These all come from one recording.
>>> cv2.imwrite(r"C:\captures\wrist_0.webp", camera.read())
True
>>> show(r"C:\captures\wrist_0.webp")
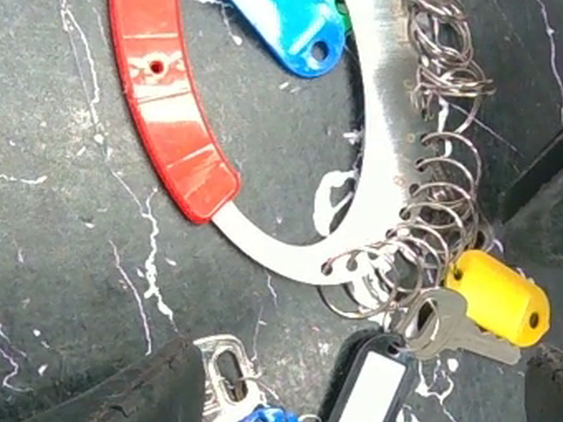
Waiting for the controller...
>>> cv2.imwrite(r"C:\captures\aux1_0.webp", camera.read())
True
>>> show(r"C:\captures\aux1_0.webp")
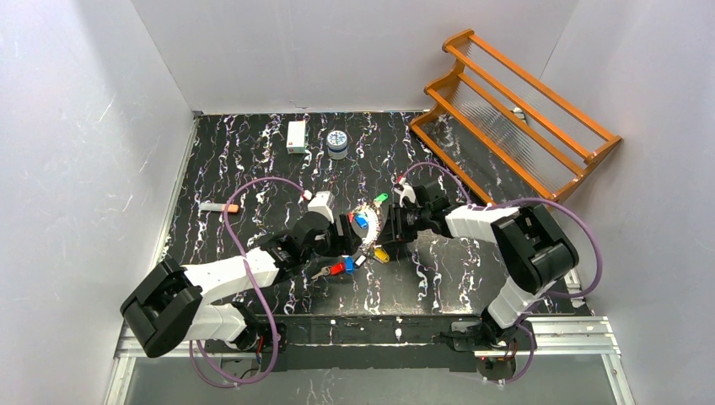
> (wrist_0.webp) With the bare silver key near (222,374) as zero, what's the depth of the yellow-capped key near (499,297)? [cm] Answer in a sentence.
The yellow-capped key near (499,297) sits 3.1 cm further back.
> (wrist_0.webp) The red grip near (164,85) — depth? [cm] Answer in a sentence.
I'd say 19.4 cm.
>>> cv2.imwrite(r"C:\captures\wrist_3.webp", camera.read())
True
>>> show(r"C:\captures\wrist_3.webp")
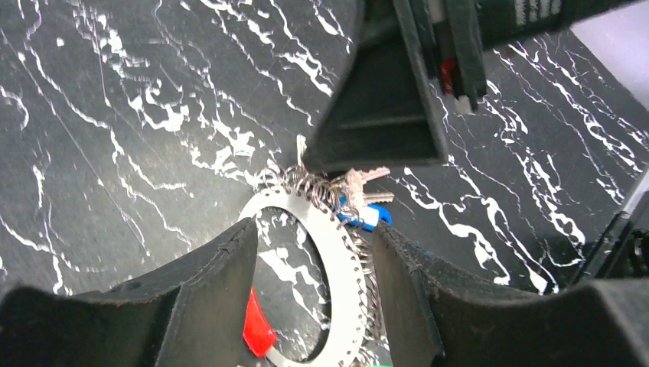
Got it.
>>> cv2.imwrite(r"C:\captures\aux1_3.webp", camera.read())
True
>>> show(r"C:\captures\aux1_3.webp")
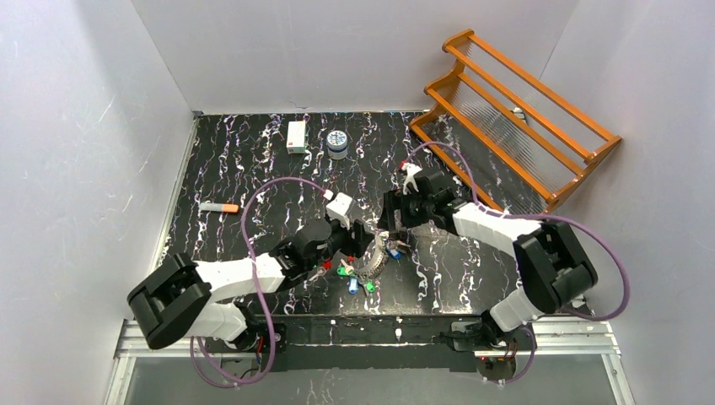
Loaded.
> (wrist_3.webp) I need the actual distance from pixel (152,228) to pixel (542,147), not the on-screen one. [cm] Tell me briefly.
About 39.0 cm.
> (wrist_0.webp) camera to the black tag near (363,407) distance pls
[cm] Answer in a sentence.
The black tag near (363,407) sits about 20.9 cm away.
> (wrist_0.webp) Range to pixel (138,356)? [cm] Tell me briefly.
Maybe 19.0 cm.
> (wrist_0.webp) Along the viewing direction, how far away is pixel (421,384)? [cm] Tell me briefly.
Approximately 22.2 cm.
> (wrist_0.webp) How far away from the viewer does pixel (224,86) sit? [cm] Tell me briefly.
Maybe 20.5 cm.
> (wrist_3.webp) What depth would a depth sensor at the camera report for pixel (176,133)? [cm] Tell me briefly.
24.8 cm or so.
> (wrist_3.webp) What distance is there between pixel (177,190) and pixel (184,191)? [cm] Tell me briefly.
Looks like 0.4 cm.
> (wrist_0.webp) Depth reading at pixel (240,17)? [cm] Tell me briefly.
20.8 cm or so.
